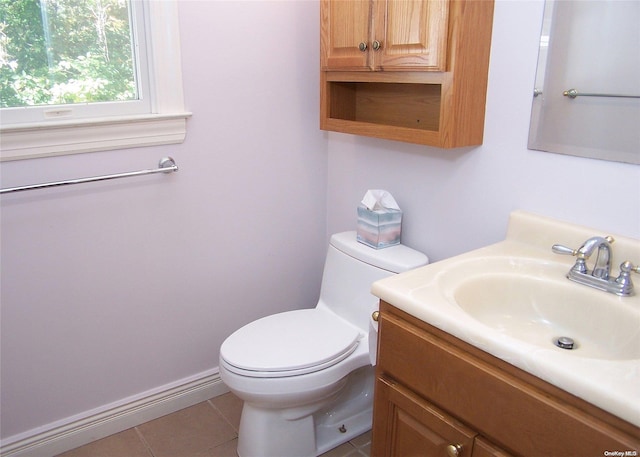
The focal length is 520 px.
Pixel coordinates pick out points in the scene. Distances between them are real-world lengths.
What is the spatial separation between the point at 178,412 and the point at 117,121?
111 cm

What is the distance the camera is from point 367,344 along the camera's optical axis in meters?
1.71

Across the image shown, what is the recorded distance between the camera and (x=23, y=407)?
1.69 m

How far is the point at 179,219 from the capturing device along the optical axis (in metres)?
1.85

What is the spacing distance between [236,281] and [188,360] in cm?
35

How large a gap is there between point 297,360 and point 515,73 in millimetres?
1022

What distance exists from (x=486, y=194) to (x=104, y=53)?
1.26 m

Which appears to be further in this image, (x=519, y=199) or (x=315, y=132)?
(x=315, y=132)

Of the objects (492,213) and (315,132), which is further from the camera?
(315,132)

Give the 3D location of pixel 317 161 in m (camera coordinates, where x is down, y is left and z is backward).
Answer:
(-0.27, 0.01, -2.14)

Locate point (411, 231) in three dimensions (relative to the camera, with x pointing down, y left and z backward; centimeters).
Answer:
(1, -32, -185)

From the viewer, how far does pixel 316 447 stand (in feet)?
5.89

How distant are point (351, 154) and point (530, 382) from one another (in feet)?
4.18

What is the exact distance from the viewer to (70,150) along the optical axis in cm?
158

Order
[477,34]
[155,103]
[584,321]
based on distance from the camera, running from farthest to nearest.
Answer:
[155,103] → [477,34] → [584,321]

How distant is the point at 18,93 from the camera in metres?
1.54

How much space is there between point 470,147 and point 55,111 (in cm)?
126

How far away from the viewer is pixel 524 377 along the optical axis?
0.93 m

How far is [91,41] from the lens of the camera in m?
1.62

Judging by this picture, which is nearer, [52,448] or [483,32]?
[483,32]

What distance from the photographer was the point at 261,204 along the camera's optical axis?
6.67 ft

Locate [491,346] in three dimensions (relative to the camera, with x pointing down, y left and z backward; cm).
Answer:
(22, -31, -96)

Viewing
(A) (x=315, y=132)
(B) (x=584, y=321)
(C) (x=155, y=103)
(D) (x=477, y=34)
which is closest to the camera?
(B) (x=584, y=321)
